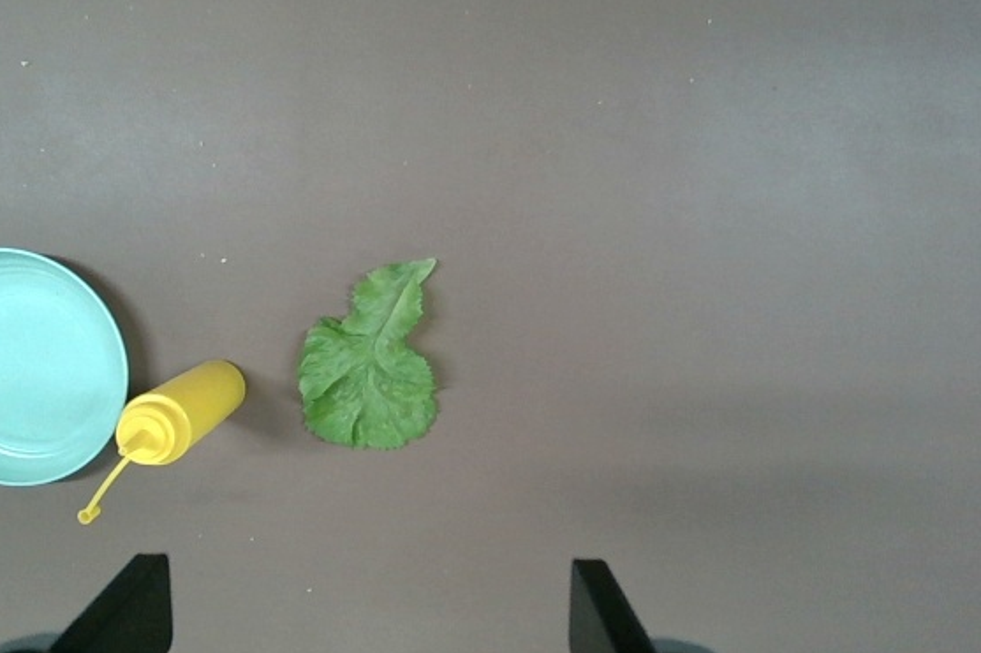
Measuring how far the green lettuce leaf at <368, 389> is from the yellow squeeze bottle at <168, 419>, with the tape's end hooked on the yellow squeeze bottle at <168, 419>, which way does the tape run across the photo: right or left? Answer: right
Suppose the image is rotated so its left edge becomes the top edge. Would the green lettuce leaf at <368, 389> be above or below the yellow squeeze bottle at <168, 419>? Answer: below
